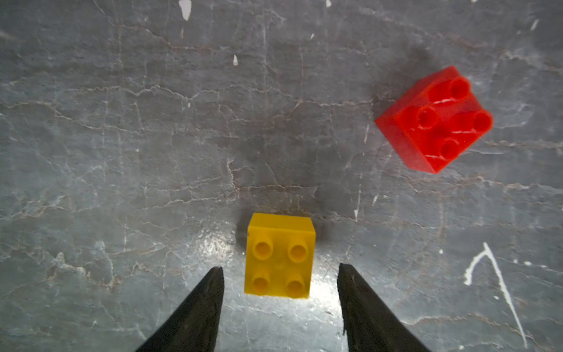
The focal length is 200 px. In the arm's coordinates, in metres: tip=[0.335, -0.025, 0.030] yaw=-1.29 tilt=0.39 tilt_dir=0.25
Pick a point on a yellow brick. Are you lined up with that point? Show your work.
Yellow brick: at (280, 246)
Where the gripper would land: (281, 279)
Gap right in the image ~ -0.001 m
Gap up in the image ~ 0.017 m
Image right, in the arm's axes = (cos(yaw), sin(yaw)) = (cos(-1.29), sin(-1.29)) = (0.277, -0.961)
Image up, in the arm's axes = (-sin(yaw), cos(yaw)) = (0.961, 0.277)
Move = gap right * image right + gap up * image up = -0.001 * (0.277, -0.961) + 0.017 * (0.961, 0.277) = (0.016, 0.006) m
Target = tip + move = (0.335, -0.025) + (0.016, 0.006) = (0.351, -0.019) m
Length of the move = sqrt(0.016**2 + 0.006**2) = 0.017 m
Lined up (within 0.02 m)? 0.017 < 0.02, so yes
